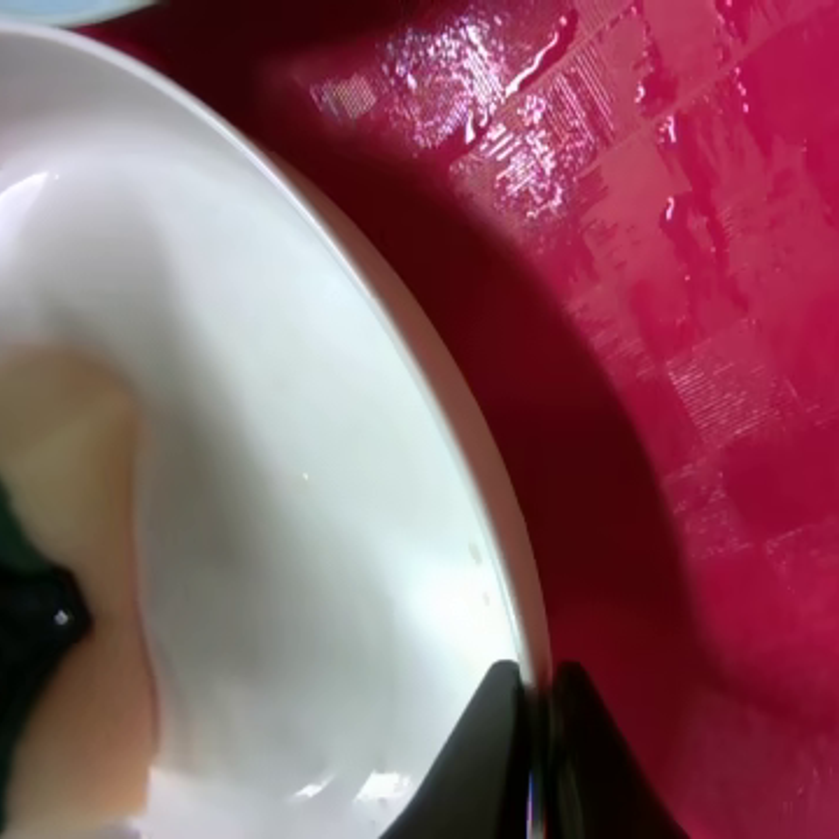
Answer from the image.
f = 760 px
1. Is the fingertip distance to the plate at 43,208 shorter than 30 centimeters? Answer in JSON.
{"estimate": true}
